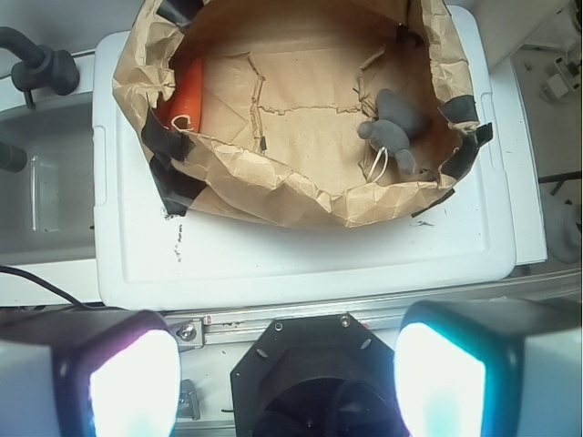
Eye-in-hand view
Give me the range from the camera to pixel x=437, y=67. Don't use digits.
Two hundred one millimetres.

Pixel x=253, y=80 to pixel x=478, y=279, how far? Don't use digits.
Three hundred two millimetres.

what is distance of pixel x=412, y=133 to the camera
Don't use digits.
Two hundred seventy millimetres.

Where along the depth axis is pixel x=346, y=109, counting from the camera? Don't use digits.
Three hundred one millimetres.

